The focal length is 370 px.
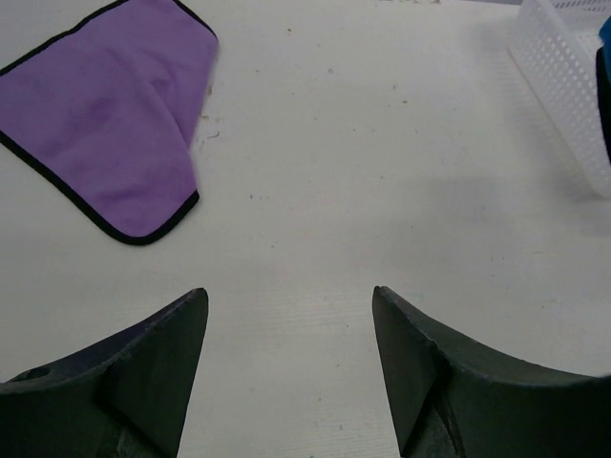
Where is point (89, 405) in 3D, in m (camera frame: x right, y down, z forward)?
(-0.040, 0.031, 0.066)

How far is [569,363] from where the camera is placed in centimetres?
40.2

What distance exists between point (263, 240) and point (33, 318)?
0.748 feet

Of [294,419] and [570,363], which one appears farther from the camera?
[570,363]

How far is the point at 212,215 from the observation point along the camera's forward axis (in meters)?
0.405

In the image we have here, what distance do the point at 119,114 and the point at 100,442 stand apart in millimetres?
434

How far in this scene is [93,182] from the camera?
1.299 feet

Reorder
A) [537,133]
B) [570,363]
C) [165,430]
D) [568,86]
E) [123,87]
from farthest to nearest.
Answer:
[537,133] → [568,86] → [123,87] → [570,363] → [165,430]

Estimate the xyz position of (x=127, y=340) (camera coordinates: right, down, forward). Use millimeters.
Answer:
(-46, 27, 92)

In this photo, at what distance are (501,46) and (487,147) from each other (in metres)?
0.195

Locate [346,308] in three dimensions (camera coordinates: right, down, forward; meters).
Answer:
(0.036, 0.080, 0.389)

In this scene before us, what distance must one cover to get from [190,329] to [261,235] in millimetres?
283

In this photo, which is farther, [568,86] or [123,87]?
[568,86]

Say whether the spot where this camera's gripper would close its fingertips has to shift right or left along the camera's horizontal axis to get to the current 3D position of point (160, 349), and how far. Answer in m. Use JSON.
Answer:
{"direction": "left", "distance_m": 0.032}

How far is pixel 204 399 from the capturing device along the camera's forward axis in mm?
342

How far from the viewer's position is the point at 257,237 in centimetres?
40.3

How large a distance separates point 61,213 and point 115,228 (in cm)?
6.0

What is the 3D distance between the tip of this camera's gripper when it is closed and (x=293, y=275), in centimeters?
24.7

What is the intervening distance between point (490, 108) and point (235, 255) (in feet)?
1.324

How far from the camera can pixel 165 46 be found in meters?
0.462

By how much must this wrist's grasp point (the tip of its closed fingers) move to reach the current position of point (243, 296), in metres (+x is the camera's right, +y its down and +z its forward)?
(-0.061, 0.041, 0.231)

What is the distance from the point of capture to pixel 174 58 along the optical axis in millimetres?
457

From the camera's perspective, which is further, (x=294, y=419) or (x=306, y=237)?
(x=306, y=237)

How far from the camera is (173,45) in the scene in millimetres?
465

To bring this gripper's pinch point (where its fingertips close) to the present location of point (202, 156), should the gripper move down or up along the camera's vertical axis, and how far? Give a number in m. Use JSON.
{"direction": "up", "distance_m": 0.111}

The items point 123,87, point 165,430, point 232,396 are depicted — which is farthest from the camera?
point 123,87

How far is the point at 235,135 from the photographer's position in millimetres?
443
